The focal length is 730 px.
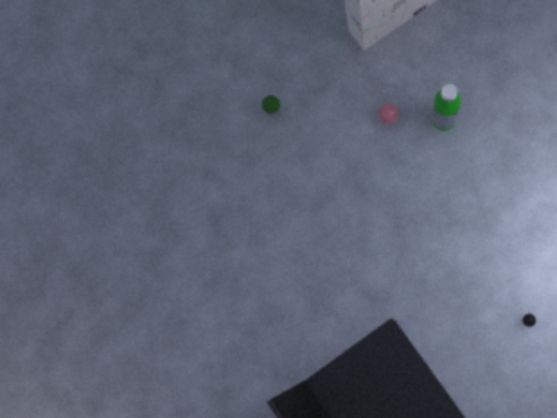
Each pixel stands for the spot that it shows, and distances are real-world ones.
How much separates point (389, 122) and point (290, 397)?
0.60 meters

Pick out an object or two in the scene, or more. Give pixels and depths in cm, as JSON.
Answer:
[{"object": "bottle", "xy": [446, 108], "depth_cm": 142.6}]

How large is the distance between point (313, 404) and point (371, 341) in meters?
0.17

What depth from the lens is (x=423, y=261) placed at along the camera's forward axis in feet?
4.93

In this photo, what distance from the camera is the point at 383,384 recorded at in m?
1.46

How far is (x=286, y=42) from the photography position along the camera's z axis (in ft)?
5.40

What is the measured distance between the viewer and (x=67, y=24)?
5.704ft

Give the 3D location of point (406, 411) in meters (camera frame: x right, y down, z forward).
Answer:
(0.254, 0.399, 1.439)

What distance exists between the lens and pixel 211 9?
1.69 m

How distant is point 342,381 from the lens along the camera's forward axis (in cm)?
146.9

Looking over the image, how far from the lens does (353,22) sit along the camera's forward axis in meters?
1.54

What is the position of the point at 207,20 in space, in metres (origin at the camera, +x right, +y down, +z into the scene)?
(-0.162, -0.433, 1.686)

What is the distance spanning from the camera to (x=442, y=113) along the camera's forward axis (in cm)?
144.7
